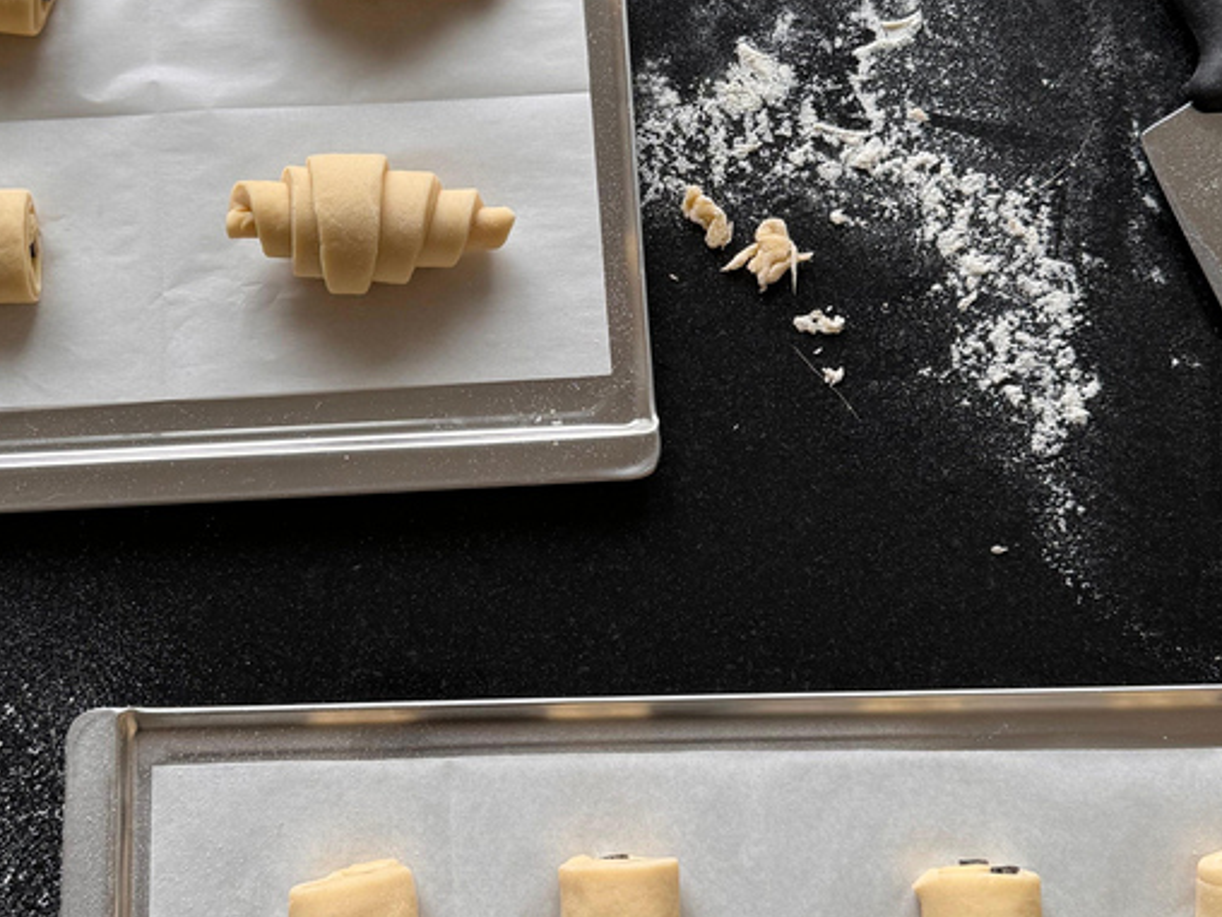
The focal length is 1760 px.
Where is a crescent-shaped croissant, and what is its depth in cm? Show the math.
Pixel: (362, 220)
Edge pixels: (227, 213), (513, 227)
Size in pixels = √((513 - 227)² + (227 - 213)²) = 286 px
Real size ≈ 9.7 cm
Depth = focal length × real size / size in pixels = 1760 × 9.7 / 286 = 59.7 cm
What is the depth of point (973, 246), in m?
0.636
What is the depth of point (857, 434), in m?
0.628
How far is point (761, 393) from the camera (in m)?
0.630
